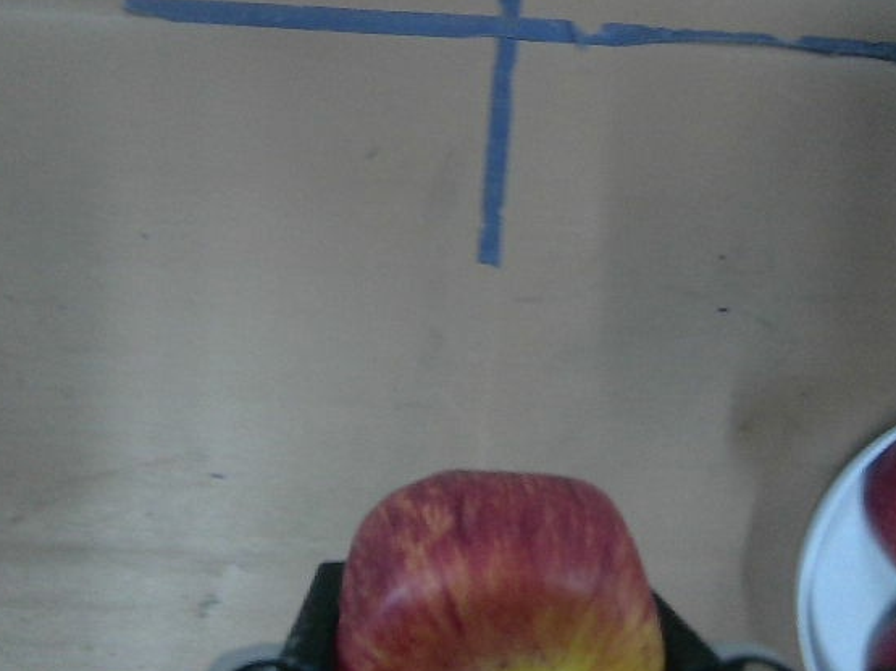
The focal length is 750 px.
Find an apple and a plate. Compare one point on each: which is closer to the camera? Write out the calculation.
Apple: at (498, 597), depth: about 11.8 cm
Plate: at (848, 581), depth: about 34.2 cm
Depths: 11.8 < 34.2
Answer: apple
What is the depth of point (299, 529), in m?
0.340
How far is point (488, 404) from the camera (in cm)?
33.7
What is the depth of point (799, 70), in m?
0.328
